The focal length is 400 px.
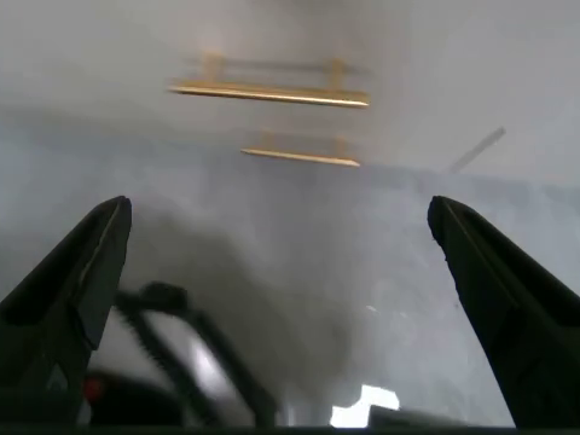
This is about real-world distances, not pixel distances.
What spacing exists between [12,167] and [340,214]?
707 millimetres

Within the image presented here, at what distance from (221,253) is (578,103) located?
0.571 m

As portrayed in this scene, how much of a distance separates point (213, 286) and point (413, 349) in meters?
0.366

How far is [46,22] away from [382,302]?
612mm

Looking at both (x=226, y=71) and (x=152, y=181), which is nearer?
(x=226, y=71)

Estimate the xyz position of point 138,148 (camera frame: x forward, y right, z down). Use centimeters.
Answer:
(77.2, -30.7, -14.0)

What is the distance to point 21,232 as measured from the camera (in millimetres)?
794

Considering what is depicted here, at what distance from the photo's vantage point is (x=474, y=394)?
66.4 cm

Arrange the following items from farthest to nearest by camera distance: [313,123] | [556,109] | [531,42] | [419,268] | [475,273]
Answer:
[419,268] → [313,123] → [556,109] → [531,42] → [475,273]

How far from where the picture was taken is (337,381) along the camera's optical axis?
0.695 meters

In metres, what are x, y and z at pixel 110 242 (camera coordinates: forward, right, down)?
(0.106, -0.050, 0.007)

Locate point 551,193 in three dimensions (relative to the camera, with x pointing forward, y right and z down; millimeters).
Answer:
(673, 417, -38)

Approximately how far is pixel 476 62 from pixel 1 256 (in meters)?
0.931

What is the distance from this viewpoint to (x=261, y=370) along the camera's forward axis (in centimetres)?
71.4

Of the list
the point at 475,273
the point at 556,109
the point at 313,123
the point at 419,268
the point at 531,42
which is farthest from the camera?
the point at 419,268

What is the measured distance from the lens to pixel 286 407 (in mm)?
702

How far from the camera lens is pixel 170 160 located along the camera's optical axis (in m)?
0.761

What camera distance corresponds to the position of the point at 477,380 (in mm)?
665

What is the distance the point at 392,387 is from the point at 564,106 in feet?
1.728

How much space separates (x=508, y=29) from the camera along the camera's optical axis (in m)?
0.222

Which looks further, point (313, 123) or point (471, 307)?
point (313, 123)

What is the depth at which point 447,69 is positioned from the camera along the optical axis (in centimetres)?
27.4

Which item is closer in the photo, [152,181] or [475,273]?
[475,273]
